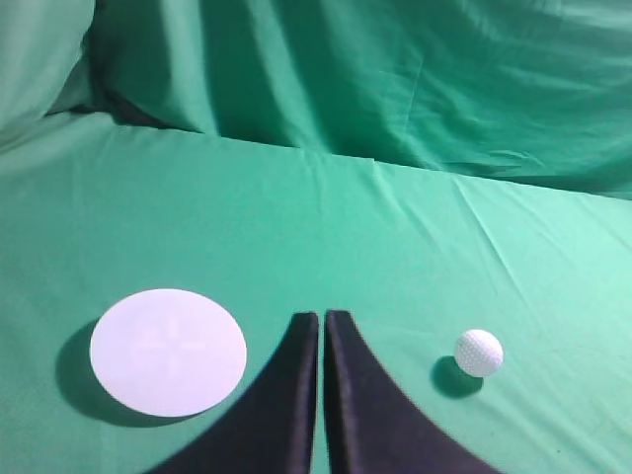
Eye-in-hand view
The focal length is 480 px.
[request] To reach the ball, what x, y, z offset in m should be added to the fingertip position? Axes are the camera's: x forward, y right, z down.
[reply] [0.285, 0.134, 0.078]
